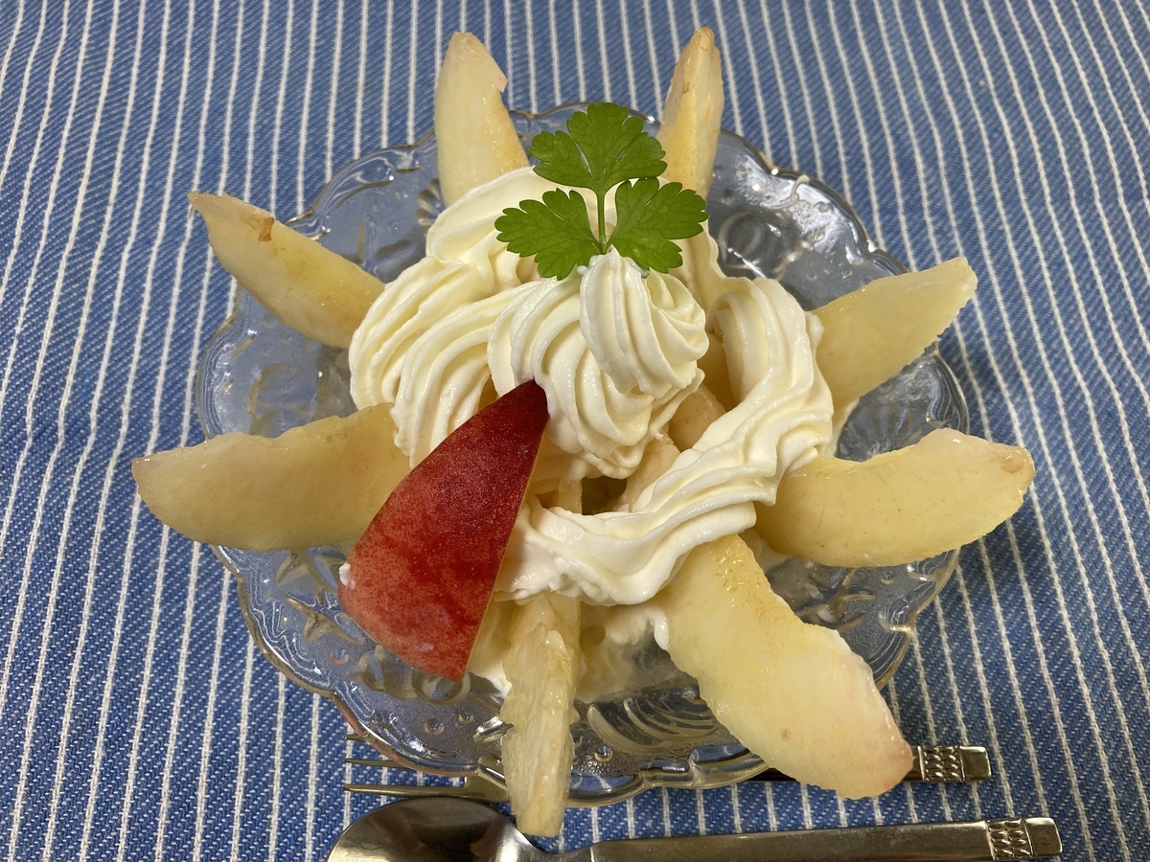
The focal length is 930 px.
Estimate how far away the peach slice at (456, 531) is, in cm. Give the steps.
Opposite edges: (531, 381), (430, 673)
Actual size: about 6.0 cm
Apparent size = sqrt((531 - 430)^2 + (673 - 381)^2) = 309 px
Distance from the camera = focal length * actual size / apparent size = 930 * 6.0 / 309 = 18.1 cm
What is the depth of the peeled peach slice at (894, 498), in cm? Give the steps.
Opposite edges: (757, 531), (1034, 466)
Actual size: about 6.0 cm
Apparent size = sqrt((1034 - 757)^2 + (531 - 466)^2) = 285 px
Distance from the camera = focal length * actual size / apparent size = 930 * 6.0 / 285 = 19.6 cm
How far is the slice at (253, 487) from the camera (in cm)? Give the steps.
Opposite edges: (151, 511), (407, 462)
Actual size: about 5.5 cm
Apparent size = sqrt((407 - 151)^2 + (511 - 462)^2) = 261 px
Distance from the camera = focal length * actual size / apparent size = 930 * 5.5 / 261 = 19.6 cm
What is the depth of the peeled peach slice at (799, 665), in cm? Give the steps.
Opposite edges: (680, 567), (897, 784)
Actual size: about 6.0 cm
Apparent size = sqrt((897 - 680)^2 + (784 - 567)^2) = 307 px
Distance from the camera = focal length * actual size / apparent size = 930 * 6.0 / 307 = 18.2 cm
